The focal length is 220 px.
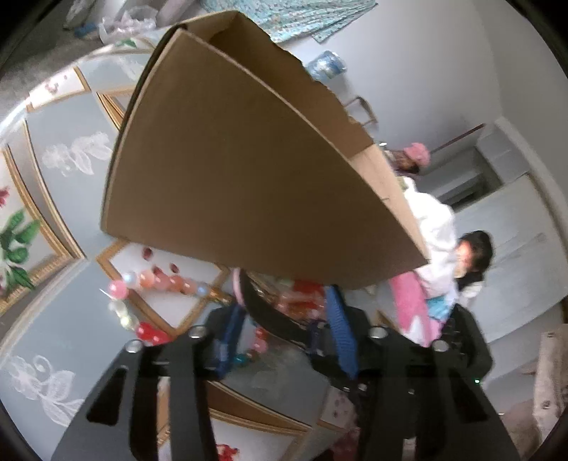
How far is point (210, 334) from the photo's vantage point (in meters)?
0.087

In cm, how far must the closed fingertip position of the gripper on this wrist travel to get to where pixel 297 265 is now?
4.4

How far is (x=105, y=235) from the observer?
0.309ft

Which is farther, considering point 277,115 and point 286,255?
point 286,255

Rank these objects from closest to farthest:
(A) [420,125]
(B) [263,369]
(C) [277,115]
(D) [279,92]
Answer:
(C) [277,115] < (B) [263,369] < (D) [279,92] < (A) [420,125]

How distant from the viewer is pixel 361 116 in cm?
185.6

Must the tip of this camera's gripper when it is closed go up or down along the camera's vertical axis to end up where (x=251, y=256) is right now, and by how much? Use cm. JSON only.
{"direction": "up", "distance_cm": 2.3}

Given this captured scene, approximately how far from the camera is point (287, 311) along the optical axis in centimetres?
17.8

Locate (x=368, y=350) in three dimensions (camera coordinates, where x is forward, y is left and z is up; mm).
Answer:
(66, -30, -40)

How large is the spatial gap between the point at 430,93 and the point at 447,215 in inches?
77.08

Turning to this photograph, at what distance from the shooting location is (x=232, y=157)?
0.222ft

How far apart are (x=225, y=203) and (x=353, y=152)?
0.982ft

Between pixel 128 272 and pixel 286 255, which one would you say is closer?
pixel 128 272

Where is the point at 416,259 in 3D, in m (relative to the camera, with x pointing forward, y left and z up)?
(0.199, -0.139, -0.021)

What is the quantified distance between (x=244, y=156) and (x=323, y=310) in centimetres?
18.4

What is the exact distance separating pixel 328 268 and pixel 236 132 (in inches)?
5.90

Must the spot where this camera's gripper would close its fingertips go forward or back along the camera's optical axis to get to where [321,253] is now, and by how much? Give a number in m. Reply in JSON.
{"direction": "forward", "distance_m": 0.023}

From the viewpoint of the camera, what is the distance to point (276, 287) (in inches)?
7.14

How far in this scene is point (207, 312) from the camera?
4.98 inches

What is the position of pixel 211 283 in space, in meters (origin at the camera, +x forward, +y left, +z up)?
(0.137, 0.049, -0.029)

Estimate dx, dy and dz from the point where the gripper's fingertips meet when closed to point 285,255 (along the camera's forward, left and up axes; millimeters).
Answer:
(18, -1, 24)

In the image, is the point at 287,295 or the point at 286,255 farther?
the point at 287,295

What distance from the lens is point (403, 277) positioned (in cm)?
41.7

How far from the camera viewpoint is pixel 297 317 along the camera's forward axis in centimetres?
18.4

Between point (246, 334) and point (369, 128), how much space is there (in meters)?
2.391

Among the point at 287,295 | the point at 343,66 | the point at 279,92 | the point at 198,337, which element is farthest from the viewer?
the point at 343,66

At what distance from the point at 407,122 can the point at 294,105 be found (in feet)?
7.728
